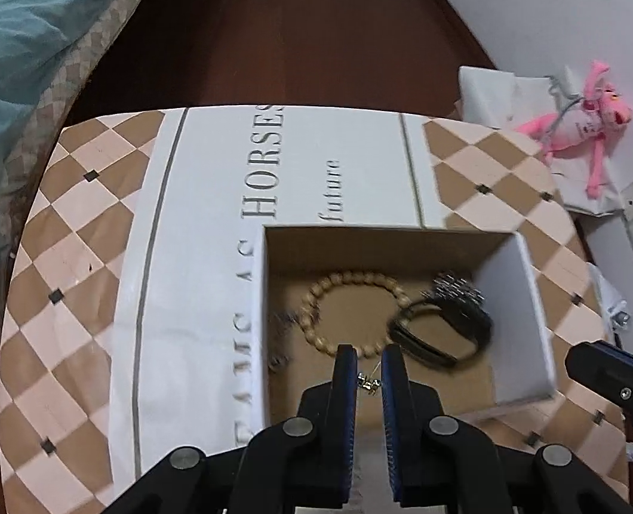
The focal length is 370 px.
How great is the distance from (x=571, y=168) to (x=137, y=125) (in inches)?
34.82

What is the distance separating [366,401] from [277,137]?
0.243 metres

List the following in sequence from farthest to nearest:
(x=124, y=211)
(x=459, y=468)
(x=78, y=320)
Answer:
1. (x=124, y=211)
2. (x=78, y=320)
3. (x=459, y=468)

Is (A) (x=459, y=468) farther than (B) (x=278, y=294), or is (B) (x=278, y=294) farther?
(B) (x=278, y=294)

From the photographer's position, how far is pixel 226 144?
1.060ft

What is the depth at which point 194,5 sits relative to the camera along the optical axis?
120.2 cm

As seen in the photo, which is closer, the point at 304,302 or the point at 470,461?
the point at 470,461

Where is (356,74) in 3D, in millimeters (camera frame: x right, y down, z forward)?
(115, -582, 1067)

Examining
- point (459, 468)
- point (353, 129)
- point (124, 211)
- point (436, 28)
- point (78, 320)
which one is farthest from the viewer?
point (436, 28)

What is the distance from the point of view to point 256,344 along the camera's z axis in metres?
0.181

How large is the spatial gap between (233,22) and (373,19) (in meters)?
0.555

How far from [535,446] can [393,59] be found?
1240 millimetres

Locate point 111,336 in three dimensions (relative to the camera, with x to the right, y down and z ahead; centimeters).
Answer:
(-15.5, 5.8, 24.0)

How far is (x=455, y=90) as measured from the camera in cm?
110.0

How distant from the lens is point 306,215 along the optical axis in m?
0.299

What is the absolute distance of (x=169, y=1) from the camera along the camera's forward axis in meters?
1.214

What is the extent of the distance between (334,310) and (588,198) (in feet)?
2.505

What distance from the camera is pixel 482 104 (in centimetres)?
76.8

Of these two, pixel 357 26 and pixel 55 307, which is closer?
pixel 55 307

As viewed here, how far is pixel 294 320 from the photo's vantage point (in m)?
0.258

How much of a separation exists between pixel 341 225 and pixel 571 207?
0.719m

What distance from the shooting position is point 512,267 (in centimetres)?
23.0

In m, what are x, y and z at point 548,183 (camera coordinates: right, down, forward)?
(0.258, -0.085, 0.348)
